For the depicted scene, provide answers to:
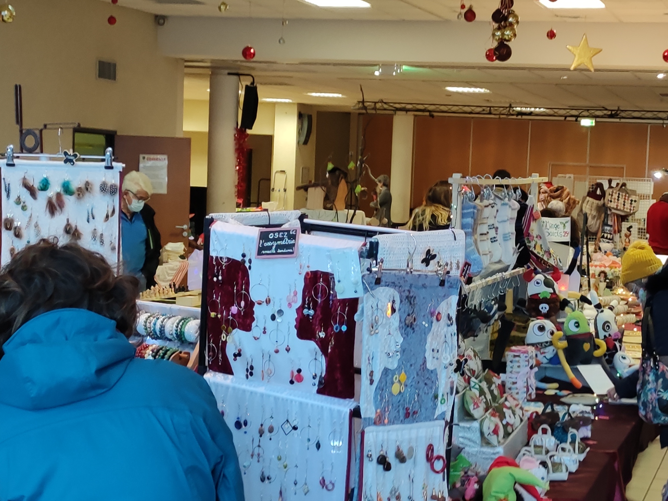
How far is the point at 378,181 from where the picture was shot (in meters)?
18.5

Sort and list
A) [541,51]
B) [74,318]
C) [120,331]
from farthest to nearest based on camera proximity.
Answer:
1. [541,51]
2. [120,331]
3. [74,318]

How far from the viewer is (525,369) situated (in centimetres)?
466

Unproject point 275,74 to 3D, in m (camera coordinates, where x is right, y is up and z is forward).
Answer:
(-0.83, 2.56, 17.32)

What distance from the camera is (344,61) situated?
13.8 metres

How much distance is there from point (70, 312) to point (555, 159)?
23.5 m

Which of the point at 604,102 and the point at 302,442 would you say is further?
the point at 604,102

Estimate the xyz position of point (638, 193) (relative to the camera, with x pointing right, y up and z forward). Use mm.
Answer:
(3600, 670, 13699)

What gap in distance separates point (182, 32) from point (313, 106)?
11.5m

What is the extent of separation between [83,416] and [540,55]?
38.8ft

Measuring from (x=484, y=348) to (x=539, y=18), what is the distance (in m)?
8.50

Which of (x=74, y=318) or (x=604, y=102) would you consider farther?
(x=604, y=102)

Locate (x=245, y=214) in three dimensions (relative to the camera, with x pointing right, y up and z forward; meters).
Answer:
(-0.25, 0.10, 3.41)

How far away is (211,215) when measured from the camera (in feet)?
10.1

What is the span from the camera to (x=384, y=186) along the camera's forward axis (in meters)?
18.3

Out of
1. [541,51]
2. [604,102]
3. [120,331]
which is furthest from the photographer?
[604,102]

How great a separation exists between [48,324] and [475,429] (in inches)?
84.7

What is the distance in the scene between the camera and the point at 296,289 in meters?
2.64

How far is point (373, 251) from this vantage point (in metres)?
2.58

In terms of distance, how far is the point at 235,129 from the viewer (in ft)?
52.9

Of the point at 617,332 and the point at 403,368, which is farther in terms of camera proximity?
the point at 617,332

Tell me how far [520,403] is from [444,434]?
180 centimetres

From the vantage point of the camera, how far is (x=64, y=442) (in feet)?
6.00
